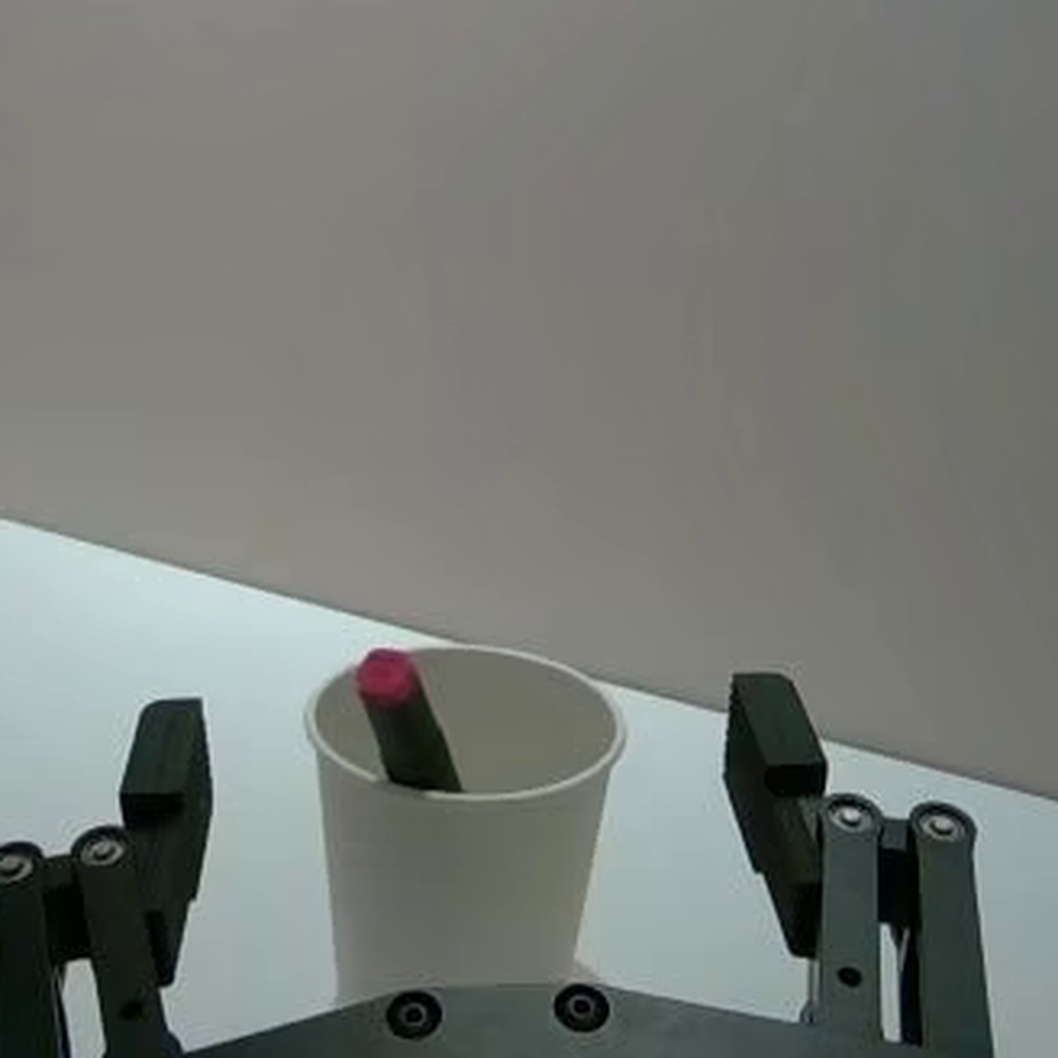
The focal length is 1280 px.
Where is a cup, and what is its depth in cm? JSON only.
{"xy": [456, 885], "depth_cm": 32.5}
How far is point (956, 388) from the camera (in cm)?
51.6
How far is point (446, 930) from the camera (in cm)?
33.2
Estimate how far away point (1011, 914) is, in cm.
45.5
